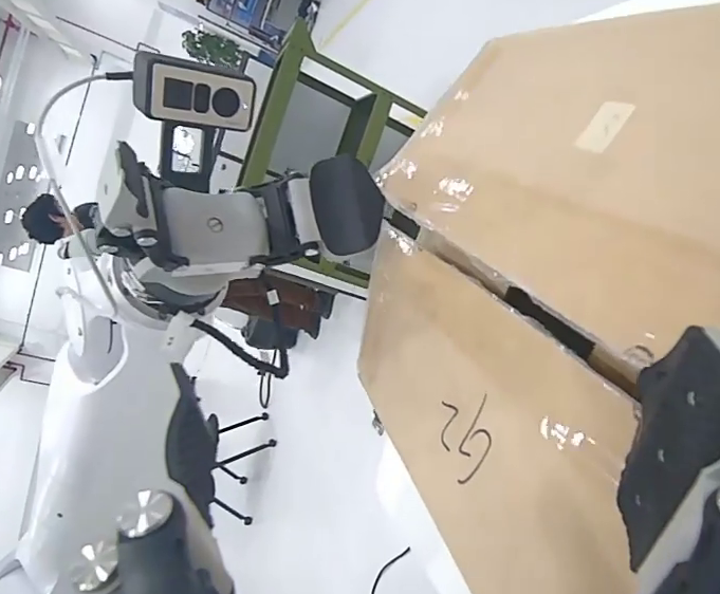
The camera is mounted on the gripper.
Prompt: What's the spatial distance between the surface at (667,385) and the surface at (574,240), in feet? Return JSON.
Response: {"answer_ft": 0.3}

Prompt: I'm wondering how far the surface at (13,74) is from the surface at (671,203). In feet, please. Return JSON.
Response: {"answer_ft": 25.1}

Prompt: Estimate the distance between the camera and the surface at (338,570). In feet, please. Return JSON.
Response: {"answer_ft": 6.5}

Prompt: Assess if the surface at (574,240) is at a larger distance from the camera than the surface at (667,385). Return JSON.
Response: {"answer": true}

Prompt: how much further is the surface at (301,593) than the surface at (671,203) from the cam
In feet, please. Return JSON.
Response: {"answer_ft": 6.9}

